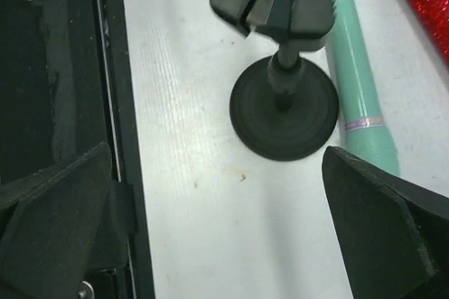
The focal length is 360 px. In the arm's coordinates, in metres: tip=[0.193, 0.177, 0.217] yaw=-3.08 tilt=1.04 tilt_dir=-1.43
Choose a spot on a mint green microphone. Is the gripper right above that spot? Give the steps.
Mint green microphone: pixel (368, 135)
Going straight down, the gripper lands at: (247, 164)
Offset right in the picture ~ 0.111 m
Offset up in the picture ~ 0.025 m
Picture right, in the arm's axes = (cos(yaw), sin(yaw)) = (cos(-3.08), sin(-3.08)) = (-0.998, -0.062)
Picture up, in the arm's axes = (-sin(yaw), cos(yaw)) = (0.062, -0.998)
Move = offset right * picture right + offset up * picture up = 0.111 * (-0.998, -0.062) + 0.025 * (0.062, -0.998) = (-0.109, -0.032) m
Target = tip + move = (0.193, 0.177) + (-0.109, -0.032) = (0.084, 0.145) m
Length of the move = sqrt((-0.109)**2 + (-0.032)**2) = 0.114 m
Lined up (within 0.02 m)? 0.114 >= 0.02, so no
